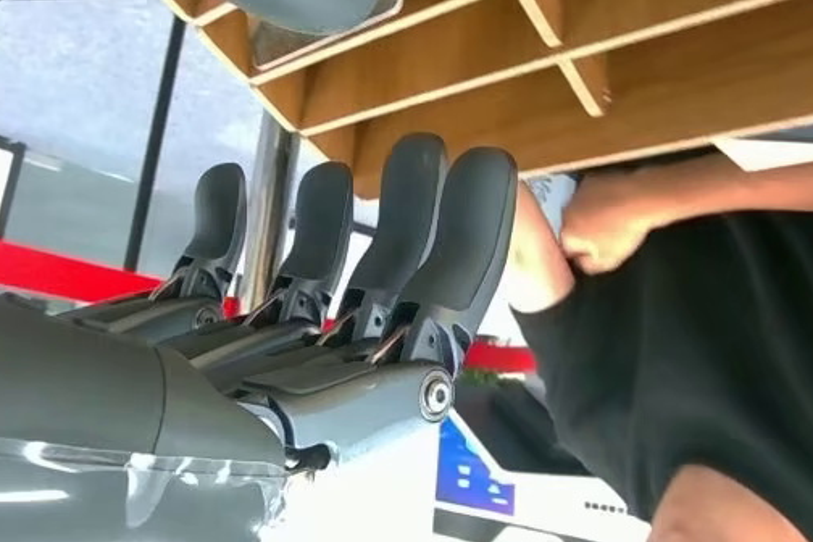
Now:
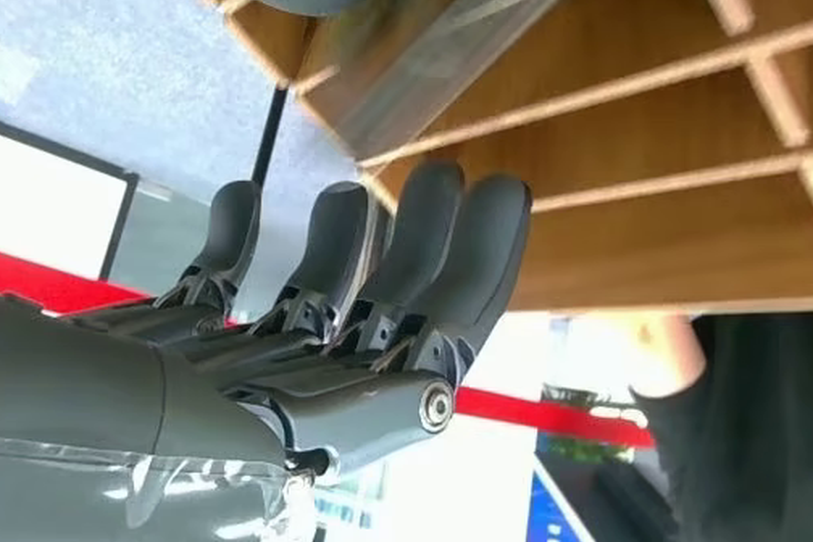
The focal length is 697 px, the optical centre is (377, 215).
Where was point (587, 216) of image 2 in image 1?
[433, 120]
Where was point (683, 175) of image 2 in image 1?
[485, 74]
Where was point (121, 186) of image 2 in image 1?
[7, 157]
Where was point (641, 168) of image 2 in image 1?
[458, 72]
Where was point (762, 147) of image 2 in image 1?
[533, 51]
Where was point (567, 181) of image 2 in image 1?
[408, 88]
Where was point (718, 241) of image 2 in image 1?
[521, 128]
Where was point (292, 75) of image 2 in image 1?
[193, 10]
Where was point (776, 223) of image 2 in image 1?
[557, 111]
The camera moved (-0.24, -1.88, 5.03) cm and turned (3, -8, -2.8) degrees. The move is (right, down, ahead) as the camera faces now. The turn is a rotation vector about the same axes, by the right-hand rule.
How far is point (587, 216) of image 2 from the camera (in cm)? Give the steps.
In image 1: (433, 120)
Lens distortion: small
With the camera's turn undone = (433, 120) rotated by (-3, 8, 2.8) degrees = (536, 161)
Parallax in y = 161 - 216 = -55 px
Pixels from centre = 161 - 215 = -54 px
Depth = (focal length * move down - pixels from centre * move ahead) / parallax = (697 * (-1.88) - (-54) * 5.03) / (-55) = (-1310.36 - (-271.62)) / (-55) = -1038.74 / (-55) = 18.9 cm
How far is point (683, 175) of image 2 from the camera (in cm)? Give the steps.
In image 1: (485, 74)
Lens distortion: small
With the camera's turn undone = (485, 74) rotated by (-3, 8, 2.8) degrees = (592, 116)
Parallax in x = 592 - 683 = -91 px
Pixels from centre = 592 - 377 = 215 px
Depth = (focal length * move right - pixels from centre * move ahead) / parallax = (697 * (-0.24) - 215 * 5.03) / (-91) = (-167.28 - 1081.45) / (-91) = -1248.73 / (-91) = 13.7 cm
